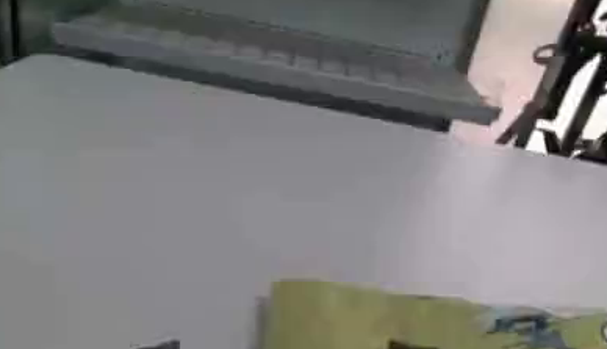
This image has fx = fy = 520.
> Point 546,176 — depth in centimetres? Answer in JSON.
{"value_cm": 56.7}
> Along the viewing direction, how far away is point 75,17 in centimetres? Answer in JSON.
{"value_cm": 109.3}
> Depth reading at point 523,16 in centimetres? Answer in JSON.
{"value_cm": 135.5}
